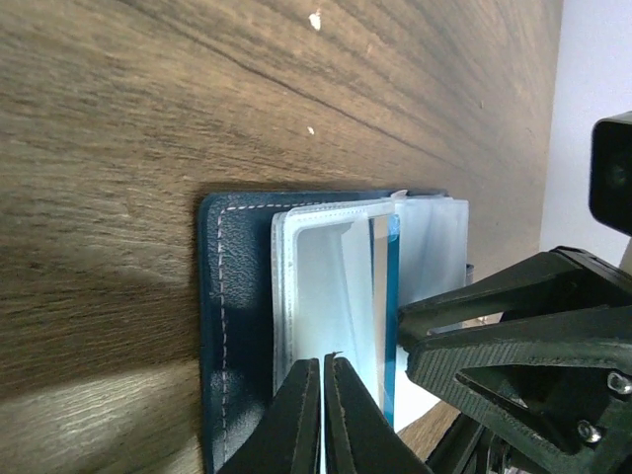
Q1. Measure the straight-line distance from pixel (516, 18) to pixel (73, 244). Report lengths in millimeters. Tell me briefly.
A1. Close to 394 mm.

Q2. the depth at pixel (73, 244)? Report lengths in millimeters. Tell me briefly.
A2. Looks like 63 mm.

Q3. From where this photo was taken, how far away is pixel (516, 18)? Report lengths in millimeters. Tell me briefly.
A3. 332 mm.

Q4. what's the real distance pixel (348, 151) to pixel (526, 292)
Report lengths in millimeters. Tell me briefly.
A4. roughly 90 mm

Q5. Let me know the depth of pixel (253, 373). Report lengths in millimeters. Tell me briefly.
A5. 94 mm from the camera.

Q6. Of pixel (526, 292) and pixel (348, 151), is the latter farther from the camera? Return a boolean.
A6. False

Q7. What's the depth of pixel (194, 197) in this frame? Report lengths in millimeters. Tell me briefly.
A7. The camera is 81 mm from pixel (194, 197).

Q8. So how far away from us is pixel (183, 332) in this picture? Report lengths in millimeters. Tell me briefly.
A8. 82 mm from the camera.

